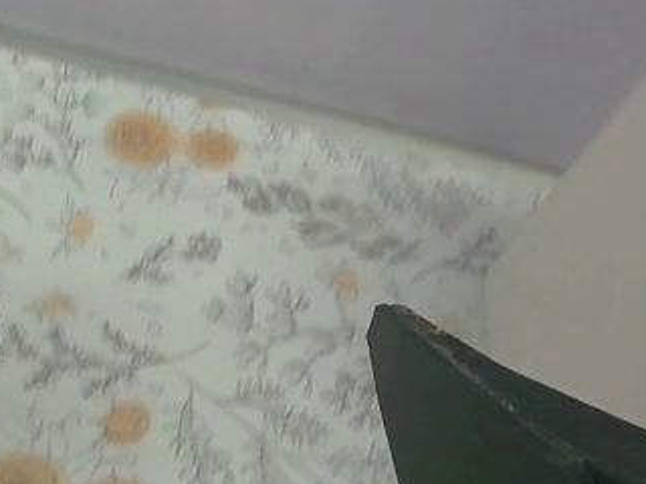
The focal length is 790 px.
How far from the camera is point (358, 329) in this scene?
0.40 m

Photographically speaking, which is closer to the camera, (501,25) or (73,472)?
(73,472)

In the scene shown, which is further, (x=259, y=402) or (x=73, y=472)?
(x=259, y=402)

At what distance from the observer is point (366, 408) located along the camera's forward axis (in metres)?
0.38

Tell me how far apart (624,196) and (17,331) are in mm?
263

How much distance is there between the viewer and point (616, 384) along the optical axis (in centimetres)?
30.2

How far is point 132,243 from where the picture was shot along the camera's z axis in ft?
1.29

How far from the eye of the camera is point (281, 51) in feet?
1.53

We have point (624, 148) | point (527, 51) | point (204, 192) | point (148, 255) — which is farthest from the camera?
point (527, 51)

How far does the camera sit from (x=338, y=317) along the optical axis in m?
0.40

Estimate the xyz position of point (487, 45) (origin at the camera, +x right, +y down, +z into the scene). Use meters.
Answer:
(0.088, -0.107, 0.449)

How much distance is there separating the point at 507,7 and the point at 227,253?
19.4cm

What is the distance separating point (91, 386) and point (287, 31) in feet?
0.75

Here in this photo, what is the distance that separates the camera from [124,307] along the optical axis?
14.73 inches

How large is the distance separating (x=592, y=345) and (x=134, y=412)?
0.19 meters

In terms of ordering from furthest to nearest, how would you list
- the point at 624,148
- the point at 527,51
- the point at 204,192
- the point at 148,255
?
the point at 527,51
the point at 204,192
the point at 148,255
the point at 624,148

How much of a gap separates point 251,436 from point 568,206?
6.69 inches

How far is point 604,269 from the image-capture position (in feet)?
1.06

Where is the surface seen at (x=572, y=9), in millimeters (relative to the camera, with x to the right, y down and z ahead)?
(125, -119, 427)

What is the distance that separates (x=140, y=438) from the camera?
1.124 feet

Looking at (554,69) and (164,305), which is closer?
(164,305)

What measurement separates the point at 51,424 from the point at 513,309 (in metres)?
0.22

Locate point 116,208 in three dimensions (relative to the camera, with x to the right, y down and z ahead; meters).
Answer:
(-0.108, -0.017, 0.403)
